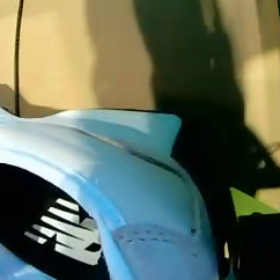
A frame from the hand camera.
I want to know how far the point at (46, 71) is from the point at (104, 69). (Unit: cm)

5.2 centimeters

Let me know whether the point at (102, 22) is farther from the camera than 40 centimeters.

no

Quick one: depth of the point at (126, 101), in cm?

16.7 centimeters

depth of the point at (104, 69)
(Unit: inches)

6.6 inches

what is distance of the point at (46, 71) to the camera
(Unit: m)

0.181 meters

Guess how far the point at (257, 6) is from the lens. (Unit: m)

0.132 meters

